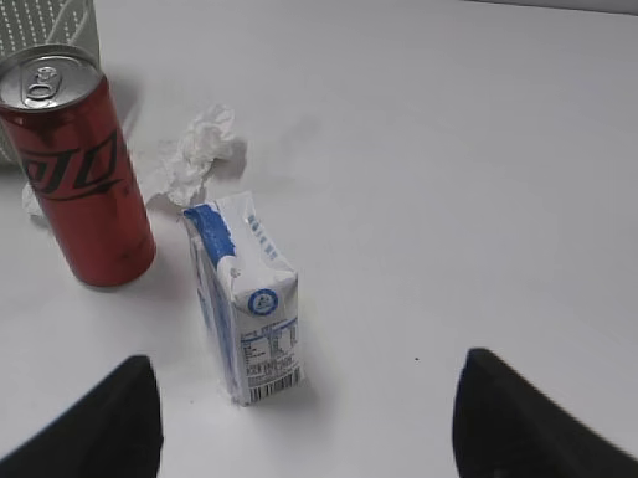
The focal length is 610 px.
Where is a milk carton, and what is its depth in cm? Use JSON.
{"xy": [247, 297], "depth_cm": 27.3}
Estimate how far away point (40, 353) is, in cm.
36.6
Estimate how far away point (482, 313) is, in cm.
39.1
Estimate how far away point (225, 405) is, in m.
0.35
